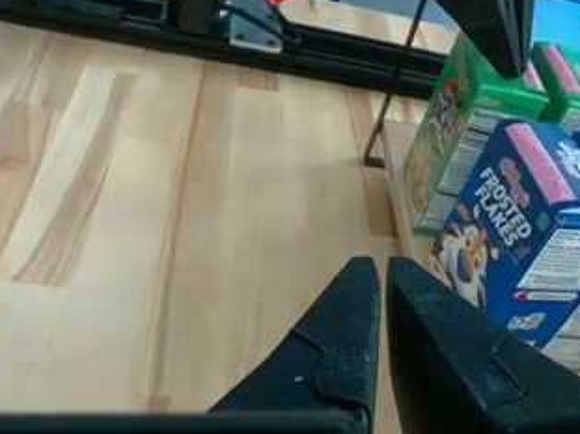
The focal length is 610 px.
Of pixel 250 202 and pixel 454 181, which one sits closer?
pixel 454 181

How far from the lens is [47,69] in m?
0.519

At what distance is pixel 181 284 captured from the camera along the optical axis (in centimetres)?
39.3

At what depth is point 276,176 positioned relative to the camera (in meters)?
0.485

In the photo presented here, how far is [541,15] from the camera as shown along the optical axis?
3015 millimetres

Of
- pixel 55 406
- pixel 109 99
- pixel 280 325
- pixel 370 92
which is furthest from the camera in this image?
pixel 370 92

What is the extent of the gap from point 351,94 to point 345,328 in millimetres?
539

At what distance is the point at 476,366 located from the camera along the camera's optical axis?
0.066 metres

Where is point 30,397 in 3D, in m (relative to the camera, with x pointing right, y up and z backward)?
(-0.131, -0.092, -0.324)

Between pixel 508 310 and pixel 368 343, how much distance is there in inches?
9.54

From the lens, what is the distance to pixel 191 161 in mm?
476

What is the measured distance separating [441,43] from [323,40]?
17.4cm

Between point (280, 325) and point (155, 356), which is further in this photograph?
point (280, 325)

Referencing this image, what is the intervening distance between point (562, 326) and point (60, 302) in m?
0.280

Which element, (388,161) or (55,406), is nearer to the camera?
(55,406)

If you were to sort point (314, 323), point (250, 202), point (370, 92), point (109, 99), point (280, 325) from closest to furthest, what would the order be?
point (314, 323) < point (280, 325) < point (250, 202) < point (109, 99) < point (370, 92)

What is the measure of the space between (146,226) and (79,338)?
3.69 inches

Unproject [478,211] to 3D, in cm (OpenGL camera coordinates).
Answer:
(9.9, 0.3, -31.2)

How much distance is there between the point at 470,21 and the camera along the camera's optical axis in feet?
1.045

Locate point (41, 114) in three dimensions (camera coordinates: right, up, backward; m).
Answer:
(-0.190, 0.080, -0.477)

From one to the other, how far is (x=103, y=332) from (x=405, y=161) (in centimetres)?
24.3

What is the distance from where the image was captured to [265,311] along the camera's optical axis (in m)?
0.390

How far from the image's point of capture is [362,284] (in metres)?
0.091
